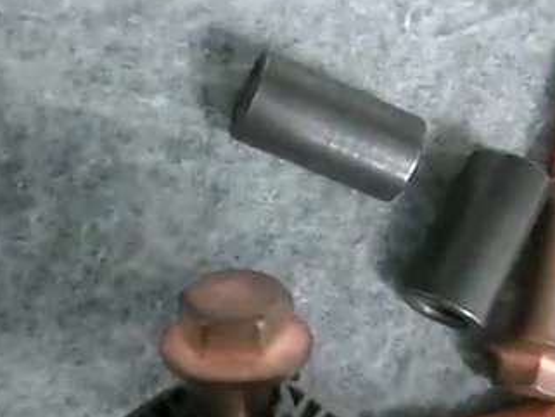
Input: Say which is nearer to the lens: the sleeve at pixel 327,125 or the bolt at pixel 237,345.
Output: bolt
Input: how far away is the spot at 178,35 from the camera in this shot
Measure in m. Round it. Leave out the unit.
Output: 0.16
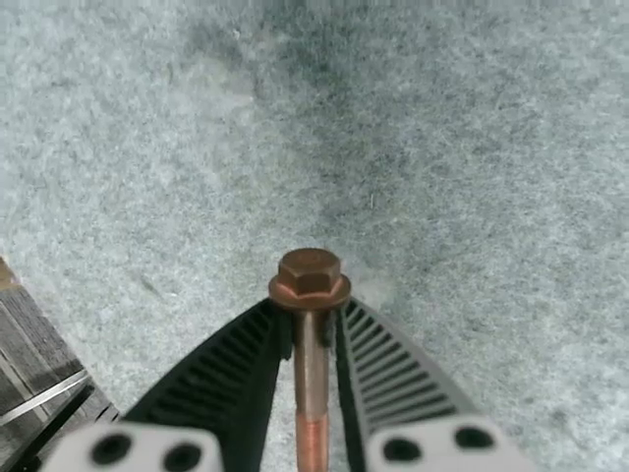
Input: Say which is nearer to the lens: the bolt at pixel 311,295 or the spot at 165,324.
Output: bolt at pixel 311,295
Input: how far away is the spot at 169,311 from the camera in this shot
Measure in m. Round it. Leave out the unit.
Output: 0.21
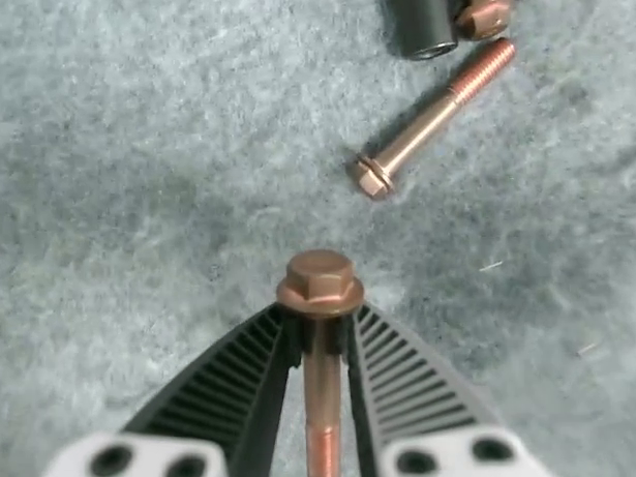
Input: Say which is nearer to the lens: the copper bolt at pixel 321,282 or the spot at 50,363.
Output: copper bolt at pixel 321,282
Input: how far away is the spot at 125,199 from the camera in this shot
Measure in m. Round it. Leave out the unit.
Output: 0.19
